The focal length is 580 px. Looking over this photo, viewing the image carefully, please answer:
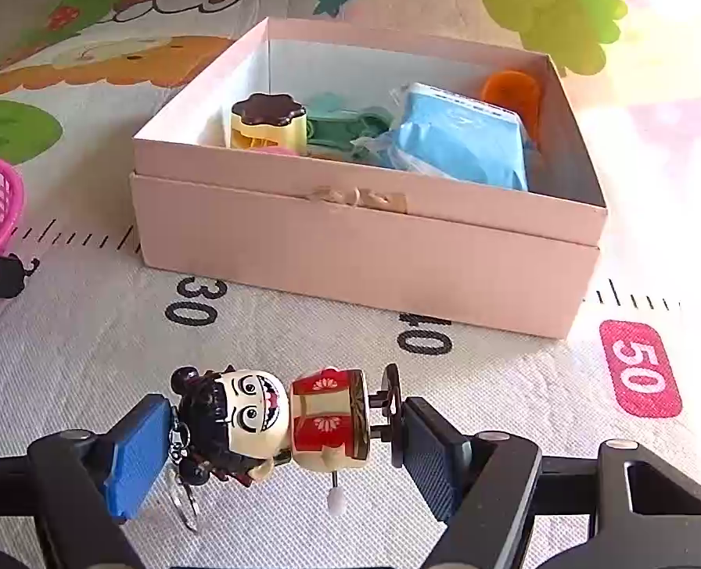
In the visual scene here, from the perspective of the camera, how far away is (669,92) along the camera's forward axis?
0.396m

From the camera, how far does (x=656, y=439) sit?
8.23 inches

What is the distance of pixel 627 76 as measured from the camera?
1.361 feet

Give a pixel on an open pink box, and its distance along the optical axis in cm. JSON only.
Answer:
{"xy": [354, 249], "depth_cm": 23.7}

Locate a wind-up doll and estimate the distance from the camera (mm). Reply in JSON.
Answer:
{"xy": [275, 421], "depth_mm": 124}

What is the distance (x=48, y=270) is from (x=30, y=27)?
29.86 inches

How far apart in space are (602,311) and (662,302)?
4.0 centimetres

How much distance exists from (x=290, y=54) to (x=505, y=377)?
0.269m

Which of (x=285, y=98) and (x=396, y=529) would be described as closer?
(x=396, y=529)

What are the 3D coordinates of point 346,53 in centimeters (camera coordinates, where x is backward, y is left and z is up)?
(-37.6, 0.0, 15.7)

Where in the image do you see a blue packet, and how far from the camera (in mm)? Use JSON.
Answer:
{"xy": [463, 136], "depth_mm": 247}

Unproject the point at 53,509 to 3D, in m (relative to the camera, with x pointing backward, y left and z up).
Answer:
(-0.066, 0.038, -0.030)

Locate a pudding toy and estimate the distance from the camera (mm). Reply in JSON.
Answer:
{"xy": [267, 120], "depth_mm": 298}

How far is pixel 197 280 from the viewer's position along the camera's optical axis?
0.862ft

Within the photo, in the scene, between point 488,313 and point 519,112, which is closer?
point 488,313

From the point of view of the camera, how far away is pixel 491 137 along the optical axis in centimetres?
25.2

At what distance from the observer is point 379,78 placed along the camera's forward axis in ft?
1.251

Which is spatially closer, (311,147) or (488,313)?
(488,313)

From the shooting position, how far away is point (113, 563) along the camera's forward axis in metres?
0.057

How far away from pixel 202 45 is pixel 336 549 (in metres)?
0.510

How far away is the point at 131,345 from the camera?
230 millimetres
